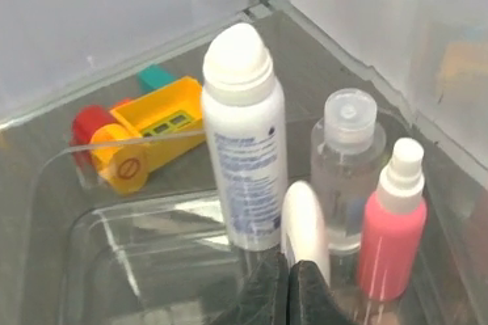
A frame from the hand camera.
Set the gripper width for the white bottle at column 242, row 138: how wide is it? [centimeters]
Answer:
Approximately 4.0 centimeters.
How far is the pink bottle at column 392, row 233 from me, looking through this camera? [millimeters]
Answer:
Maybe 295 millimeters.
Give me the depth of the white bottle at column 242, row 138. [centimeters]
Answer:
About 28.7 centimeters.
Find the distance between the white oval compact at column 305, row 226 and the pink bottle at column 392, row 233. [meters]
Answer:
approx 0.049 meters
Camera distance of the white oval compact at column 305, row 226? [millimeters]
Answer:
278 millimeters, roughly.
